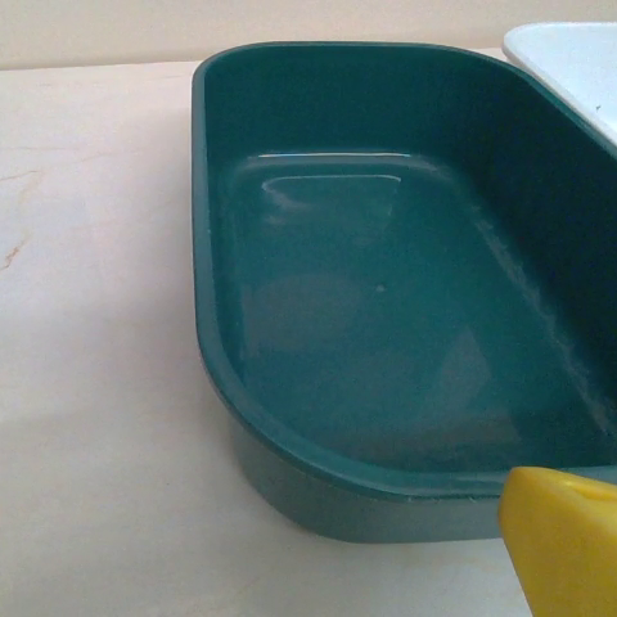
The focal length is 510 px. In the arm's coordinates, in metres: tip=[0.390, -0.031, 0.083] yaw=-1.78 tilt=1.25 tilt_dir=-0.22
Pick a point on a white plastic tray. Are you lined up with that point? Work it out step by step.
White plastic tray: pixel (591, 63)
Going straight down, the gripper lands at: (237, 605)
Offset right in the image ~ 0.220 m
Offset up in the image ~ 0.290 m
Image right, in the arm's axes = (cos(yaw), sin(yaw)) = (cos(-1.78), sin(-1.78)) = (-0.208, -0.978)
Image up, in the arm's axes = (-sin(yaw), cos(yaw)) = (0.978, -0.208)
Move = offset right * image right + offset up * image up = 0.220 * (-0.208, -0.978) + 0.290 * (0.978, -0.208) = (0.238, -0.275) m
New position = tip + move = (0.390, -0.031) + (0.238, -0.275) = (0.628, -0.306) m
Length of the move = sqrt(0.238**2 + (-0.275)**2) = 0.364 m
Lined up (within 0.02 m)? 0.364 >= 0.02, so no
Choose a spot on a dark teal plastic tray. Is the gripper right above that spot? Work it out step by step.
Dark teal plastic tray: pixel (420, 237)
Going straight down, the gripper lands at: (237, 605)
Offset right in the image ~ 0.091 m
Offset up in the image ~ 0.163 m
Image right, in the arm's axes = (cos(yaw), sin(yaw)) = (cos(-1.78), sin(-1.78)) = (-0.208, -0.978)
Image up, in the arm's axes = (-sin(yaw), cos(yaw)) = (0.978, -0.208)
Move = offset right * image right + offset up * image up = 0.091 * (-0.208, -0.978) + 0.163 * (0.978, -0.208) = (0.140, -0.123) m
New position = tip + move = (0.390, -0.031) + (0.140, -0.123) = (0.530, -0.154) m
Length of the move = sqrt(0.140**2 + (-0.123)**2) = 0.186 m
Lined up (within 0.02 m)? 0.186 >= 0.02, so no
